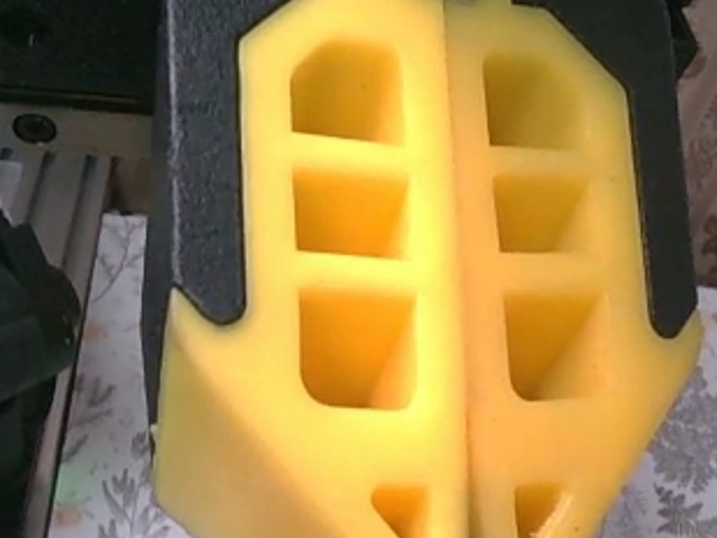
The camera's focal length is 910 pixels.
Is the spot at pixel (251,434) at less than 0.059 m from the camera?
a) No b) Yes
a) No
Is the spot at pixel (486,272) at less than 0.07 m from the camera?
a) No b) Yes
a) No
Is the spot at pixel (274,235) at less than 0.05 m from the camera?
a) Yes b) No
b) No
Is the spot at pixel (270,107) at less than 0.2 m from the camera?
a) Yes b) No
a) Yes
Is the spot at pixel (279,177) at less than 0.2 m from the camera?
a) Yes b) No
a) Yes
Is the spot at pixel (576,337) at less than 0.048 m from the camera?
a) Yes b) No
b) No
